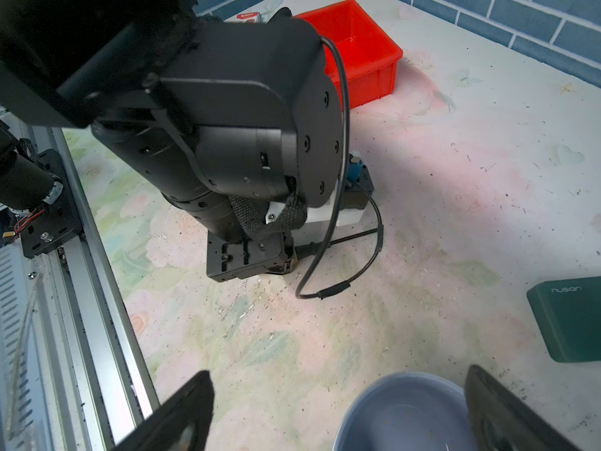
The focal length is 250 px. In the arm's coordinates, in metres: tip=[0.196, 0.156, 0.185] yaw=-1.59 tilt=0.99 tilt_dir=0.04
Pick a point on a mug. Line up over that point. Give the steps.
Mug: at (404, 410)
Going straight down, the gripper lands at: (345, 384)
Offset right in the picture ≈ 0.051 m
Offset up in the picture ≈ -0.019 m
Picture right, in the arm's axes = (cos(yaw), sin(yaw)) = (cos(-1.59), sin(-1.59)) = (-0.019, -1.000)
Picture up, in the arm's axes = (-sin(yaw), cos(yaw)) = (1.000, -0.019)
Move = offset right × picture right + offset up × picture up = 0.051 × (-0.019, -1.000) + (-0.019) × (1.000, -0.019) = (-0.020, -0.051) m
Goal = tip + move = (0.196, 0.156) + (-0.020, -0.051) = (0.176, 0.105) m
Distance to move = √((-0.020)² + (-0.051)²) = 0.055 m
Lined up before the move (within 0.02 m)? 0.055 ≥ 0.02, so no
